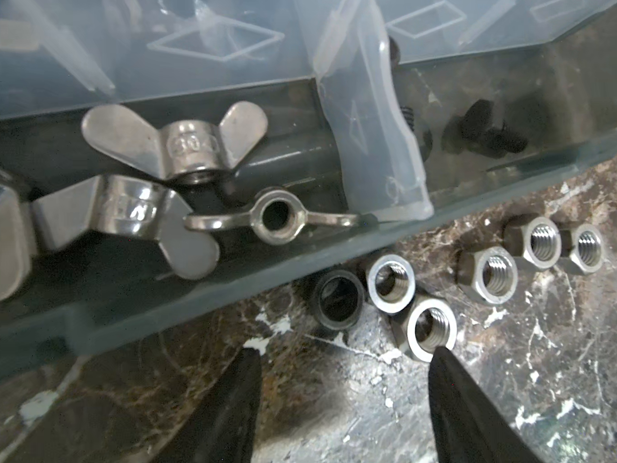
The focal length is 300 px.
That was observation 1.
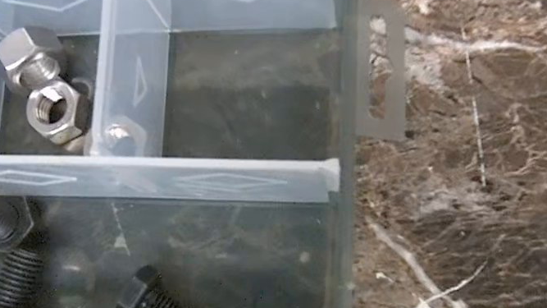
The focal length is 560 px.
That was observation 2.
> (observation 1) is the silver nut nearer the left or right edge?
Right.
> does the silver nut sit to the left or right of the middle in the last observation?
Left.
